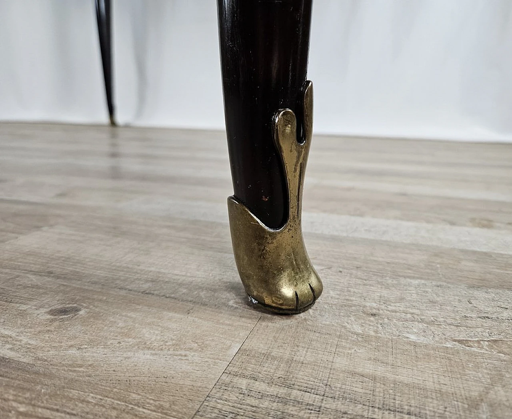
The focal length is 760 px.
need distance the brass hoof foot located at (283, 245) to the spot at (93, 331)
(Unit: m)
0.089 m

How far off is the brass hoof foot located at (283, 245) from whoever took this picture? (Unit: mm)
333 mm

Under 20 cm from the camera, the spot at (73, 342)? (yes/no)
No

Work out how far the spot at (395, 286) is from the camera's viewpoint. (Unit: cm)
37.6 cm

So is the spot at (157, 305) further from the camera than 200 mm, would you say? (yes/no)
Yes

